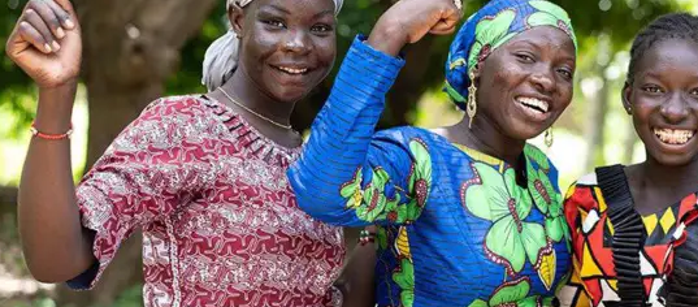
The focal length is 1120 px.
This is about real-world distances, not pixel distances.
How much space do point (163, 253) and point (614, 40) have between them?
992 centimetres

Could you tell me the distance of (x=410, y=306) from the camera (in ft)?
8.69

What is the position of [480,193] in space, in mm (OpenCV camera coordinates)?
(305, 92, 2604)

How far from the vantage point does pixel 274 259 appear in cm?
243

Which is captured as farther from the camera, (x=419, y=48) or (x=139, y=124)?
(x=419, y=48)

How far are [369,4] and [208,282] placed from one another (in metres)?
6.21

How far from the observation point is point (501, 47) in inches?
103

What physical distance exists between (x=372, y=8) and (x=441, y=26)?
5.94m

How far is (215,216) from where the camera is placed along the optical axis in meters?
2.37

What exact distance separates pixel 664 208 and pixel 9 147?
984 inches

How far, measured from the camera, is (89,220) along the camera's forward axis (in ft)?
7.08

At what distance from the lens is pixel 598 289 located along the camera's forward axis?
2617 millimetres

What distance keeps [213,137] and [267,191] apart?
161 millimetres

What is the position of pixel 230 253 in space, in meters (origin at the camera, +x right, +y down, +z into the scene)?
(-0.25, 0.21, 2.38)

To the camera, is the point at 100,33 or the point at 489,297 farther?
the point at 100,33

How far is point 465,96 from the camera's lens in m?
2.77

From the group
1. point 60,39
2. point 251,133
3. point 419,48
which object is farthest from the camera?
point 419,48

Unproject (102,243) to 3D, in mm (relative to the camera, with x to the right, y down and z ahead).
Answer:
(-475, 175, 2198)

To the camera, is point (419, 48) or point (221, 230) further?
point (419, 48)

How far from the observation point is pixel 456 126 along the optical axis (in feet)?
9.06

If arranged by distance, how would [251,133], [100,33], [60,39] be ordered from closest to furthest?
[60,39] < [251,133] < [100,33]

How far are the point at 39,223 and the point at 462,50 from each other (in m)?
1.14

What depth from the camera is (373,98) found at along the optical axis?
225 centimetres
